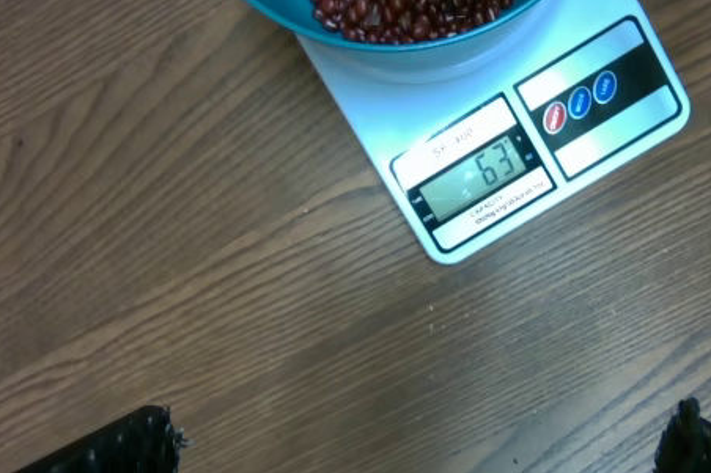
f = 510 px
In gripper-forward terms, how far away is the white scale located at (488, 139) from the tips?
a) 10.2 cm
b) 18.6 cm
b

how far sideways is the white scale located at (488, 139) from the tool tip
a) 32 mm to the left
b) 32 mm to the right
b

